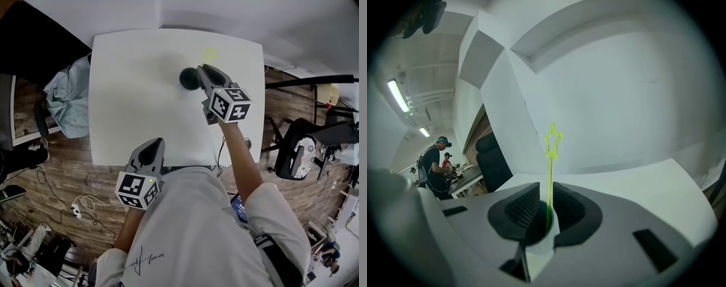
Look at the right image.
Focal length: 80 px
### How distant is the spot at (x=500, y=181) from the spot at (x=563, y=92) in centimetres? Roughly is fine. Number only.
92

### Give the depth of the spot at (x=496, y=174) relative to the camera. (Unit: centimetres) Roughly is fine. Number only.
74

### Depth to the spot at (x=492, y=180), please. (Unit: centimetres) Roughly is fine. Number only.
74

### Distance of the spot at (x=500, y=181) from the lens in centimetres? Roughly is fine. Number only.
73

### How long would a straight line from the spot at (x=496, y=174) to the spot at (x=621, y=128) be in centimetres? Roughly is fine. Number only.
102

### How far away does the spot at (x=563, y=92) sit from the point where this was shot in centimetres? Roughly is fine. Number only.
42

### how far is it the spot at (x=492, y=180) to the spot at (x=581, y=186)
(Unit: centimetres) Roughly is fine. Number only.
87

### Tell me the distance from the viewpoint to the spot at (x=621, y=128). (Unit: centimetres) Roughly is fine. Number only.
33

